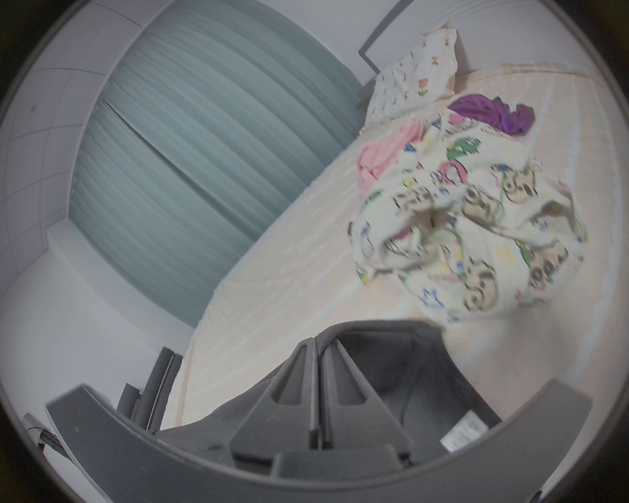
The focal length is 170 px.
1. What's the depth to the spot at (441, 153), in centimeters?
16.6 centimeters.
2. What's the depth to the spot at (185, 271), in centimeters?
162.0 centimeters.
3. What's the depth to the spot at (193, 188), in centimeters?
124.7 centimeters.
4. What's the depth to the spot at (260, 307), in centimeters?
41.2 centimeters.
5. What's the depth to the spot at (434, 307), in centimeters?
12.5 centimeters.
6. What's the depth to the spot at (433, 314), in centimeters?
11.8 centimeters.
